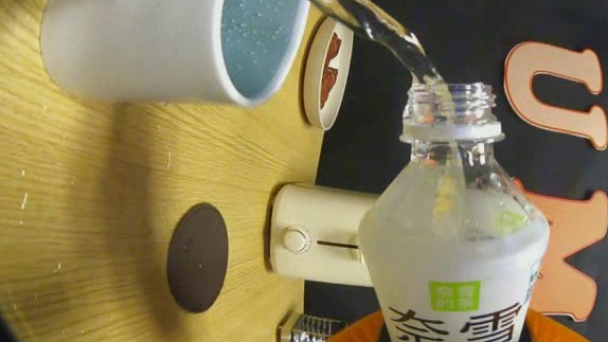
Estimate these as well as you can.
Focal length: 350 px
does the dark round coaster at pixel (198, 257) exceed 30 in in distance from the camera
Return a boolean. false
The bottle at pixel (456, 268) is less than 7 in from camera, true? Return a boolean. true
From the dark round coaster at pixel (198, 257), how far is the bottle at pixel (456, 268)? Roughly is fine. about 9 in
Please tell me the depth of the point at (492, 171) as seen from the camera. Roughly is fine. about 3 in
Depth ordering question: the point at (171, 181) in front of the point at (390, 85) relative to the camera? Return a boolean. true
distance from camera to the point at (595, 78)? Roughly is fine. about 23 in
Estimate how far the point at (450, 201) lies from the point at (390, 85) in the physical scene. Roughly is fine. about 25 in
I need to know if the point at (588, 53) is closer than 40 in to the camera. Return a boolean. true
